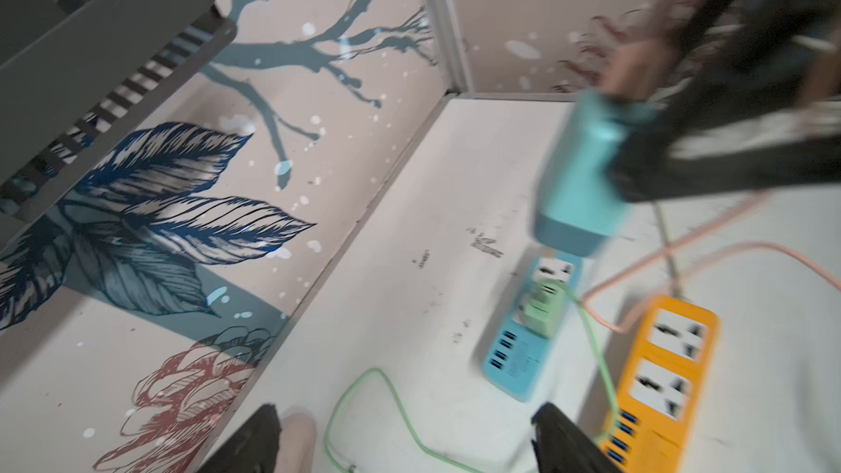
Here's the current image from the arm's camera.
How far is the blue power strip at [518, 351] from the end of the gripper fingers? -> 0.253 metres
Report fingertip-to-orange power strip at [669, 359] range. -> 0.287 metres
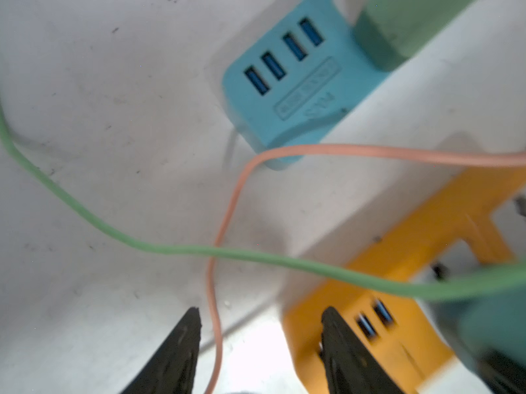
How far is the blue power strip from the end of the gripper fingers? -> 0.100 metres
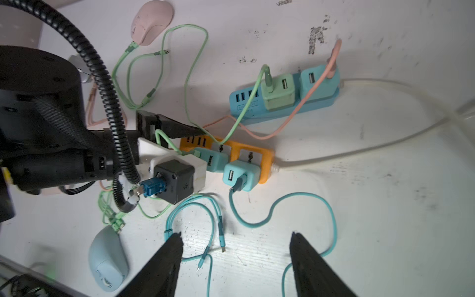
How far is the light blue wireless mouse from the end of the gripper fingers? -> 0.356 metres
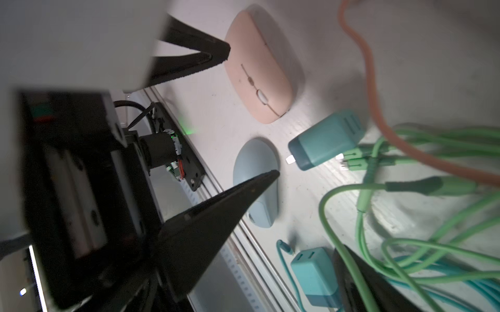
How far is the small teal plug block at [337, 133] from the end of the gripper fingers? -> 0.085 metres
